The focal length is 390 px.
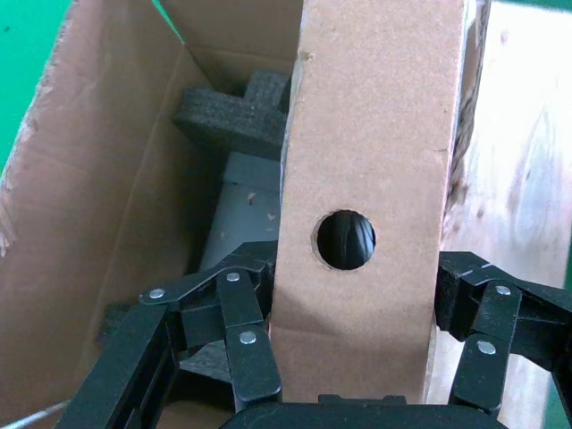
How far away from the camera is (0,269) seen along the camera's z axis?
0.931 ft

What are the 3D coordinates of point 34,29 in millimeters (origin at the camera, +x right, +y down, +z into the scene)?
(-331, -244, 545)

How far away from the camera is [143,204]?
16.13 inches

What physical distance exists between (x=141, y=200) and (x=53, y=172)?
0.10 meters

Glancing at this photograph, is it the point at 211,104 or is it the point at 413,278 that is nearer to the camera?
the point at 413,278

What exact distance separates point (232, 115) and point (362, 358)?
333 mm

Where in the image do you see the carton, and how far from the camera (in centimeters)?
(73, 224), 33.4 centimeters

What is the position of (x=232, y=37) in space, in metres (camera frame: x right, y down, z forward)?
(-0.053, -0.178, 0.399)

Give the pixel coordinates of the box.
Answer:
[376, 179]

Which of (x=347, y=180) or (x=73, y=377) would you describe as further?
(x=73, y=377)

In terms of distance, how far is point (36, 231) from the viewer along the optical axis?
30.4 cm

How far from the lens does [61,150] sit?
12.16 inches

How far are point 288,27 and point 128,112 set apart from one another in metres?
0.17

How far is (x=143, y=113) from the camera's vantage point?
38.2 centimetres

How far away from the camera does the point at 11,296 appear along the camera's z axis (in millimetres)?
295

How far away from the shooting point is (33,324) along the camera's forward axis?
1.042ft

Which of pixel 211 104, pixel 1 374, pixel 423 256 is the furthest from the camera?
pixel 211 104

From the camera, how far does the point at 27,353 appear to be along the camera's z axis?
12.48 inches

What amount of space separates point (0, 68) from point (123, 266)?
35.6 cm
